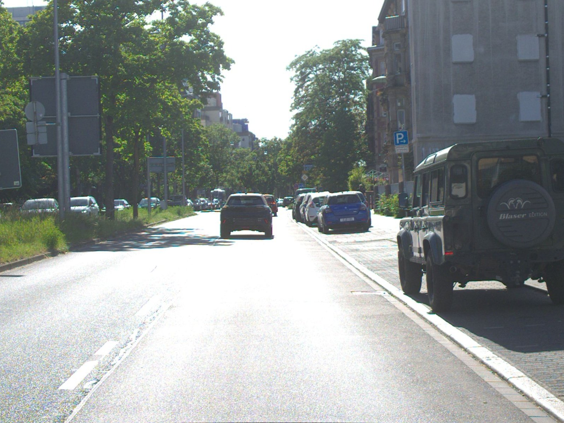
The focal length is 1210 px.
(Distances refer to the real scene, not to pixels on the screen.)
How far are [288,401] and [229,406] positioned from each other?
1.86 feet

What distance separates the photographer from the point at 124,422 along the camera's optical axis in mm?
7958

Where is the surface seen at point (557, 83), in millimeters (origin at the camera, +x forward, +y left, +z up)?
(72593, -16515, 7623)

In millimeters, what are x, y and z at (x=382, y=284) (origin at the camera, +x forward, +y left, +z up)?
(19982, -1670, -1206)

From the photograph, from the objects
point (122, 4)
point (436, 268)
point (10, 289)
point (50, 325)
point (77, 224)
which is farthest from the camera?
point (122, 4)

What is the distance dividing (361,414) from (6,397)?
265 cm

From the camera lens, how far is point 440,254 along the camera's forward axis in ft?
48.2

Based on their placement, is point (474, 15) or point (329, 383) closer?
point (329, 383)

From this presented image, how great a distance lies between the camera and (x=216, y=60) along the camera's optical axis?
47260 mm

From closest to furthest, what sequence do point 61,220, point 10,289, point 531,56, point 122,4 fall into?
point 10,289, point 61,220, point 122,4, point 531,56

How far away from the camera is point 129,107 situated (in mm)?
49768

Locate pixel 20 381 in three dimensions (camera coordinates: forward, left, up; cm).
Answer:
(962, 208, -134)

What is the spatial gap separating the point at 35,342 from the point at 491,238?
5.33 metres

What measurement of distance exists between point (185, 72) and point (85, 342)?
3833 centimetres

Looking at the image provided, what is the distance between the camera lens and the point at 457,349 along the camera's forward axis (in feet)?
38.6

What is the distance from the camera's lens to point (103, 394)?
897 centimetres

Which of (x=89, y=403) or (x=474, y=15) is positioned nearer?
(x=89, y=403)

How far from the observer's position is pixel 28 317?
1474 cm

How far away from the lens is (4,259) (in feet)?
77.6

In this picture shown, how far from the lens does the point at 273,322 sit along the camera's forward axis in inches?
549

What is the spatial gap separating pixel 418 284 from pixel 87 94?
2676 centimetres

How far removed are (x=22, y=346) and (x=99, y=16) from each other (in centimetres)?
3689

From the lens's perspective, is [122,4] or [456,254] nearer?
[456,254]
